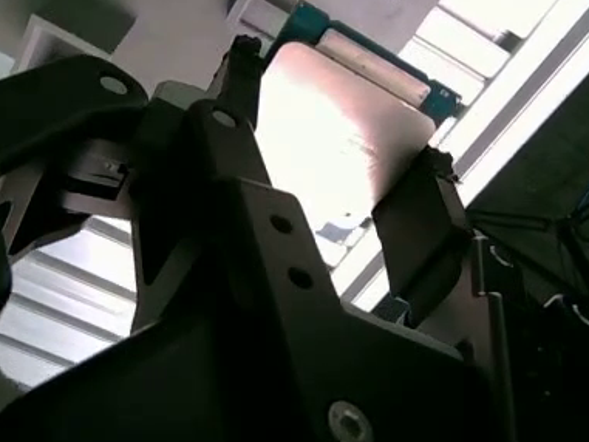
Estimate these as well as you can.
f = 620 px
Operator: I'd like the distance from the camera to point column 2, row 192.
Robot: 0.083 meters from the camera.
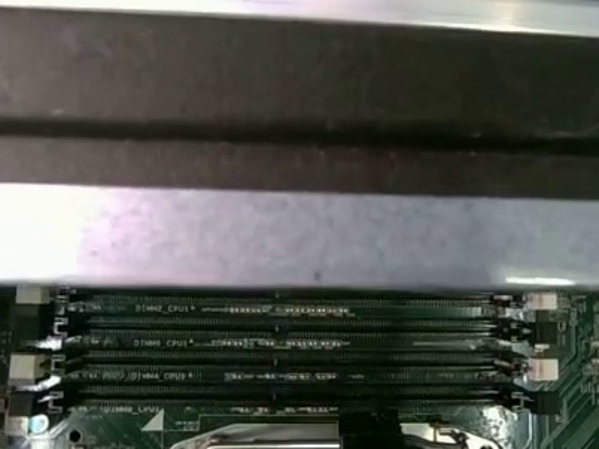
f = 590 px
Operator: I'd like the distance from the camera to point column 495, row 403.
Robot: 0.185 meters from the camera.
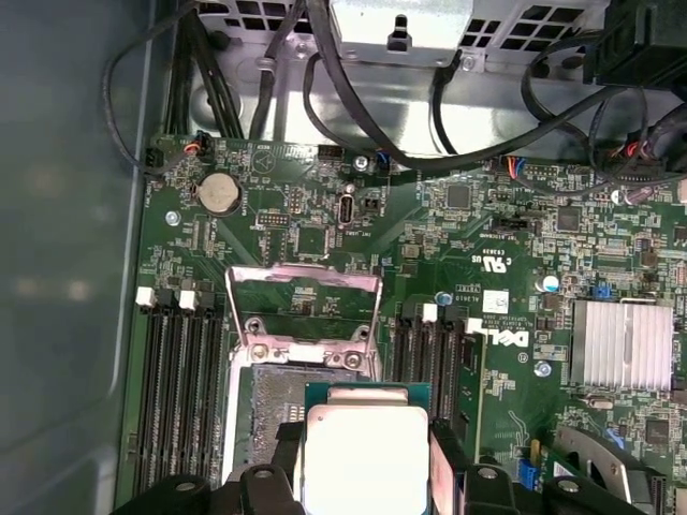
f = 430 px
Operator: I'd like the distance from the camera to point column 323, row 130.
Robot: 0.230 meters from the camera.
